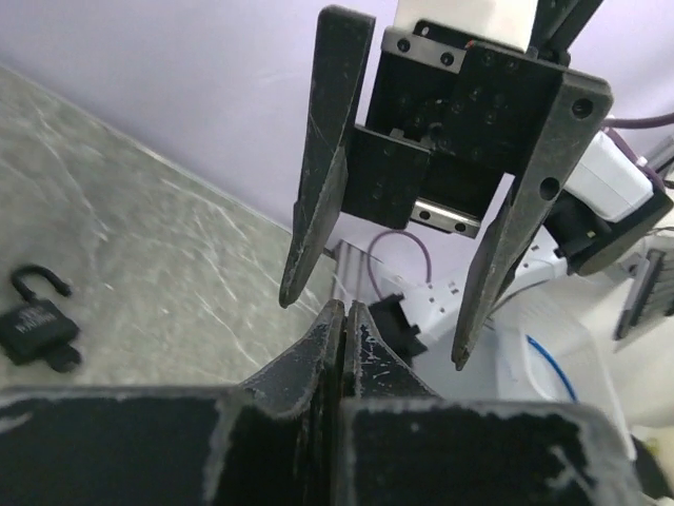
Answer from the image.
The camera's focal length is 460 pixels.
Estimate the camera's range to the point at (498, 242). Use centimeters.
about 18.0 centimeters
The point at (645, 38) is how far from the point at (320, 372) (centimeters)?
about 73.1 centimeters
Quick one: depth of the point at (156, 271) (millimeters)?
about 588 millimeters
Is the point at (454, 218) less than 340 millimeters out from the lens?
yes
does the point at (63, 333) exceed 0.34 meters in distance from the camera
yes
